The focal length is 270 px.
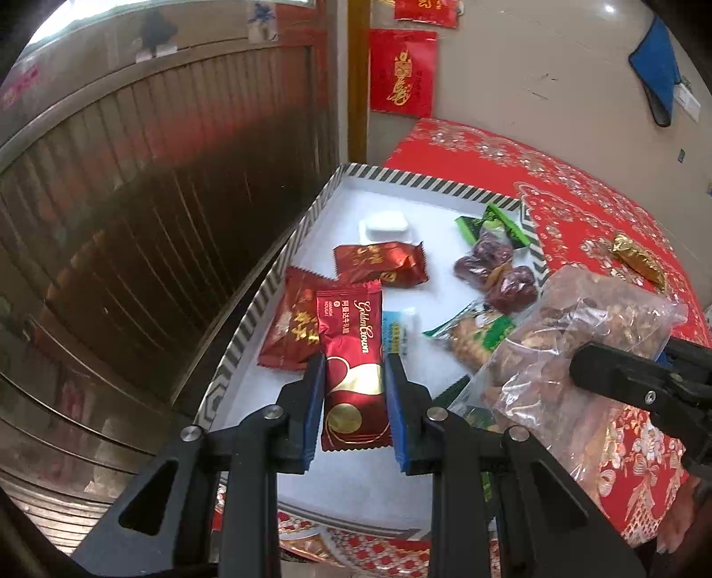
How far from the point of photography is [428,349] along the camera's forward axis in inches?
7.48

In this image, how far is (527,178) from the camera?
396 millimetres

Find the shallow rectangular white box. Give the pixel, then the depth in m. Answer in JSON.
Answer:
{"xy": [399, 178], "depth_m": 0.289}

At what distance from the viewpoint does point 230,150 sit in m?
0.340

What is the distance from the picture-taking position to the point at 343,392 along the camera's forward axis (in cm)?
11.1

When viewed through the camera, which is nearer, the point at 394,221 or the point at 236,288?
the point at 394,221

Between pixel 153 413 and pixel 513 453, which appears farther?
pixel 153 413

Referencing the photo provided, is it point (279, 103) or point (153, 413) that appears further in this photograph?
point (279, 103)

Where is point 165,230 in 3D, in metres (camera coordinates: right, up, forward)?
(-0.237, 0.081, 0.281)

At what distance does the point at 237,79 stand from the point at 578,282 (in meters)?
0.450

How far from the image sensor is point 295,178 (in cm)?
54.4

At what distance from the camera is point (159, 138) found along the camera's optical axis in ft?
0.717

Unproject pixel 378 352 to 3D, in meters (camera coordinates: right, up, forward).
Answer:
(0.011, -0.026, 0.120)

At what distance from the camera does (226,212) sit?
1.264 ft

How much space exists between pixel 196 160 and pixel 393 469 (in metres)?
0.394

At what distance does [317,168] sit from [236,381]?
22.91 inches

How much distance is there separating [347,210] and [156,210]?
234 mm

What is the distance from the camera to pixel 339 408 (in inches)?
4.29
